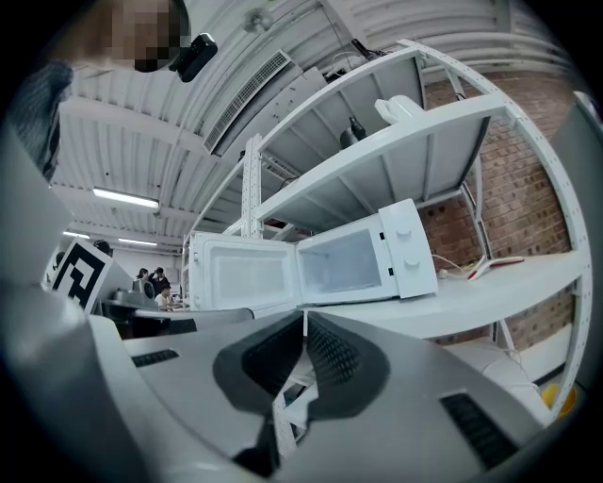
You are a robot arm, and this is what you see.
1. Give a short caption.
Robot gripper facing white metal shelves
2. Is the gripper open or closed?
The gripper looks closed, with its fingertips together.
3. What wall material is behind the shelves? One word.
Brick
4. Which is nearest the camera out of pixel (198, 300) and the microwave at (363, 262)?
Pixel (198, 300).
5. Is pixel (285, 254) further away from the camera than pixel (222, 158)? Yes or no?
No.
